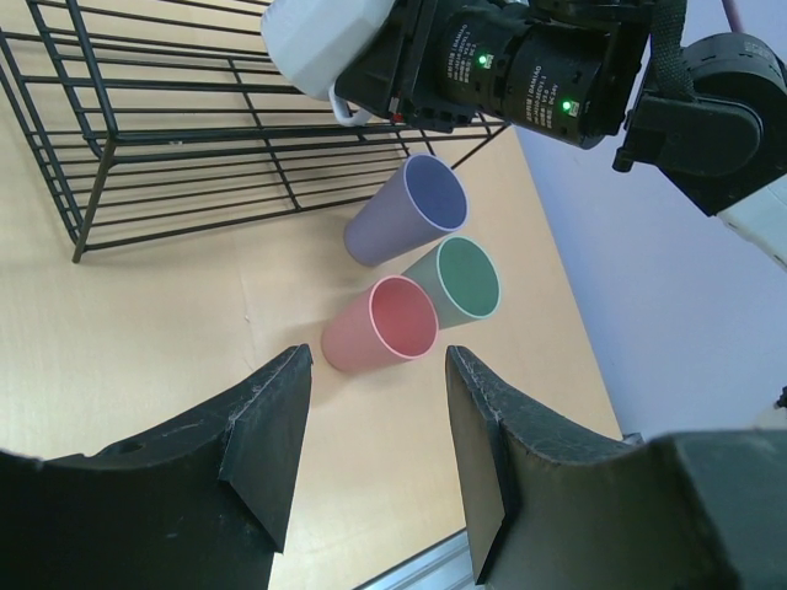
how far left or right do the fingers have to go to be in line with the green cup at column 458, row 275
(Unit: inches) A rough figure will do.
It's 3 in right.
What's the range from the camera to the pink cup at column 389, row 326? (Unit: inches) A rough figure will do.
Estimated at 19 in.
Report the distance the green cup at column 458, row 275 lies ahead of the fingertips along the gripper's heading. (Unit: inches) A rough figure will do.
10 in from the fingertips.
